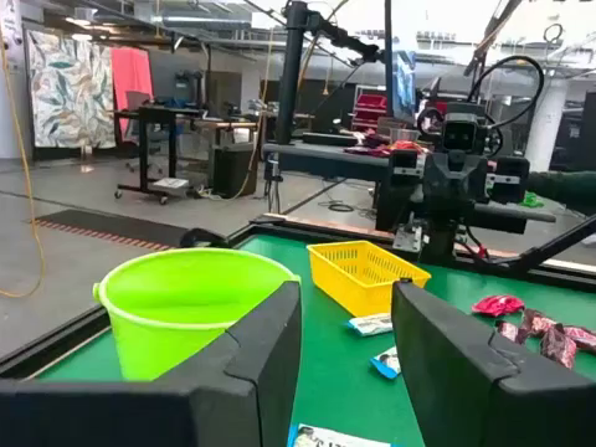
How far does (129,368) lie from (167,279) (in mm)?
101

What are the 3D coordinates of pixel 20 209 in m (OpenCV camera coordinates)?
(-2.570, -0.132, 3.786)

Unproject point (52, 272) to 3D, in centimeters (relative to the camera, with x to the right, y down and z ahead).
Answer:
(-157.0, 31.5, 261.0)

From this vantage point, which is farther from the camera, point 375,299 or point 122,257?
point 122,257

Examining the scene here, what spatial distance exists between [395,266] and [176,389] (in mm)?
578

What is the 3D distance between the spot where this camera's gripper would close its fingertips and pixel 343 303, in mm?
433

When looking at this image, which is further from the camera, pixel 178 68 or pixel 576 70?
pixel 576 70

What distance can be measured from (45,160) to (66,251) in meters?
3.629

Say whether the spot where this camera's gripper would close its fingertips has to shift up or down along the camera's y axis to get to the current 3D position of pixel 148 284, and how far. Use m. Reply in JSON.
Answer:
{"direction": "down", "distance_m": 0.033}

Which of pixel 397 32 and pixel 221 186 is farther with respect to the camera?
pixel 221 186

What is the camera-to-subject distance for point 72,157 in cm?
605.5

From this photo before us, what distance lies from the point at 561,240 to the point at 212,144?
15.061 ft

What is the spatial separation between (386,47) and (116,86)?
6105 millimetres

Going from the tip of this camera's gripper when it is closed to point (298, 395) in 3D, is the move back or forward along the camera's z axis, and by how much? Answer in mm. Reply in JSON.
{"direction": "forward", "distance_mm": 257}

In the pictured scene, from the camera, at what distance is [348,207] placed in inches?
169.60

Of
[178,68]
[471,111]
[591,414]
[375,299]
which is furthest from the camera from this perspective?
[178,68]

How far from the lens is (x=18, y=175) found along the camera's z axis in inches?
198.28

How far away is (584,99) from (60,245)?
5778 mm

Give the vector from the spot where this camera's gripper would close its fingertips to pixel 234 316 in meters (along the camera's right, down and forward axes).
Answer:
(-0.075, 0.068, 0.277)

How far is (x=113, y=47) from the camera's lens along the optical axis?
19.519 ft

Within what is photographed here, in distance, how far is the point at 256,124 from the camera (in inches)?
200.74

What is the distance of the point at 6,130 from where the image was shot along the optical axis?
5516 mm

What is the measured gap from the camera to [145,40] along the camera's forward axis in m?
5.819

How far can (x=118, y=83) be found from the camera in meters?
6.086

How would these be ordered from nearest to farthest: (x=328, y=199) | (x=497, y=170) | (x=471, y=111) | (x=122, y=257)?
(x=497, y=170) → (x=471, y=111) → (x=122, y=257) → (x=328, y=199)

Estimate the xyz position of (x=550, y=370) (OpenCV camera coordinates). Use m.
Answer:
(0.038, 0.022, 0.059)

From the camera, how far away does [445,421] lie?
0.073 meters
